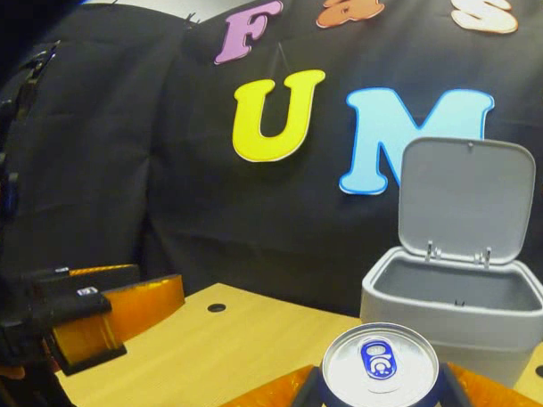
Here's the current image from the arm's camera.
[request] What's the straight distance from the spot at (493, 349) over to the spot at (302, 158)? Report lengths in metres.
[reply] 0.65
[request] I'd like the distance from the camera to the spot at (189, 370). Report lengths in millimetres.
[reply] 444
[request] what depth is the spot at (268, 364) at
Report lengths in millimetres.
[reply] 460
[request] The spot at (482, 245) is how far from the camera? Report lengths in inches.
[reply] 12
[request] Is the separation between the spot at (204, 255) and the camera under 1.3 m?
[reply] yes
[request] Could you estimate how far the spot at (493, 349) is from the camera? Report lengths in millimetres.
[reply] 153
